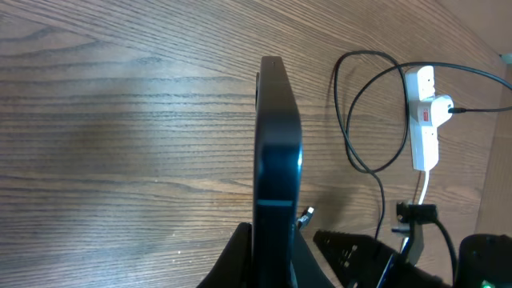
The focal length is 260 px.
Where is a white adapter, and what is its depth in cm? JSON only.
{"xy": [429, 107], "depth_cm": 45.4}
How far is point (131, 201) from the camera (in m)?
0.26
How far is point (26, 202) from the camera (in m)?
0.21
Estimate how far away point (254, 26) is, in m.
0.31
